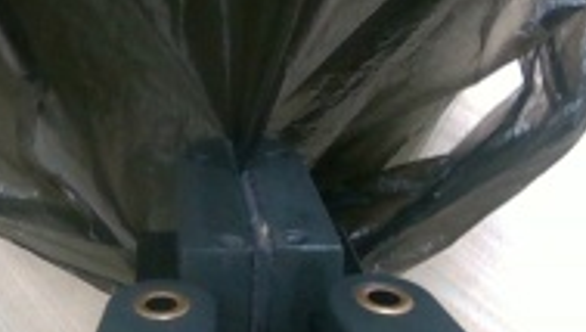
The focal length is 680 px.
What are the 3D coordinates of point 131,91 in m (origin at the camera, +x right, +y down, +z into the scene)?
(-0.022, -0.010, 0.091)

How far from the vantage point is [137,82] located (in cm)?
8.9

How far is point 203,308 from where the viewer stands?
68 millimetres

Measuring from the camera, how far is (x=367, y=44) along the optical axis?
90mm

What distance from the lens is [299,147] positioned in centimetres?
10.0

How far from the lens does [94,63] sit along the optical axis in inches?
3.45

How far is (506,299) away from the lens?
0.213 metres

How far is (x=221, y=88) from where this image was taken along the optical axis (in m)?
0.089

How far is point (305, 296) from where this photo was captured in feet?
0.262

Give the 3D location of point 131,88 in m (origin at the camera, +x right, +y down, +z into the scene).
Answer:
(-0.022, -0.011, 0.090)

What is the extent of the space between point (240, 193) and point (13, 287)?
0.442 ft

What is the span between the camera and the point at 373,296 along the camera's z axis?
0.247ft

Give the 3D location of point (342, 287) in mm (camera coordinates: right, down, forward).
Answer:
(5, 13, 75)

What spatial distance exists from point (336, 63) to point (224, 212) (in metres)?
0.025
